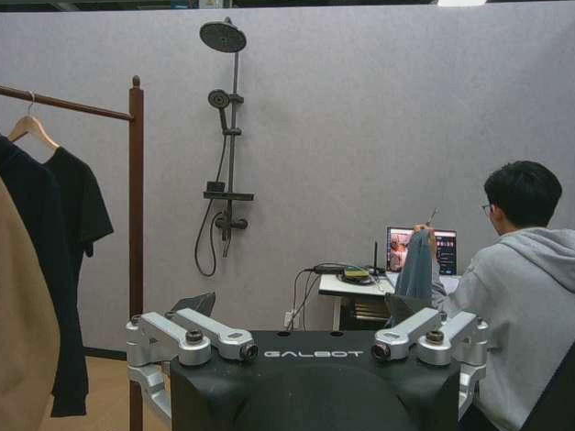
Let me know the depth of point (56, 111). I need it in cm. Its depth is about 231.4cm.
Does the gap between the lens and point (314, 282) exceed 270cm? Nope
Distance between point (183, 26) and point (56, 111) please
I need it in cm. My estimate is 101.4cm.
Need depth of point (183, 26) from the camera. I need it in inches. That's 84.2in.
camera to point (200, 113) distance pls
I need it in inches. The camera is 85.3in from point (200, 113).
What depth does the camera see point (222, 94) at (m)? That's 1.921m.
